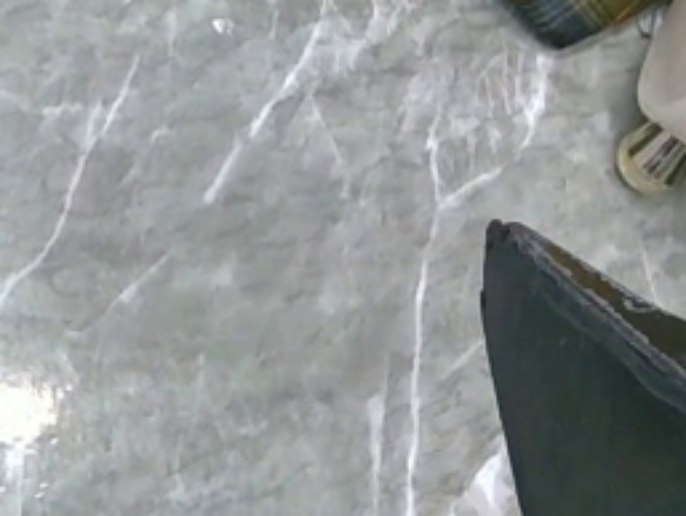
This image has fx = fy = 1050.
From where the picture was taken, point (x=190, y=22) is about 367 mm away.
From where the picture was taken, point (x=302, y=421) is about 345 mm away.
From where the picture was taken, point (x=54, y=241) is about 336 mm away.
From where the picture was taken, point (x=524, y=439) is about 134 mm away.
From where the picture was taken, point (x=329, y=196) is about 366 mm away.
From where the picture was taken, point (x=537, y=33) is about 406 mm away.
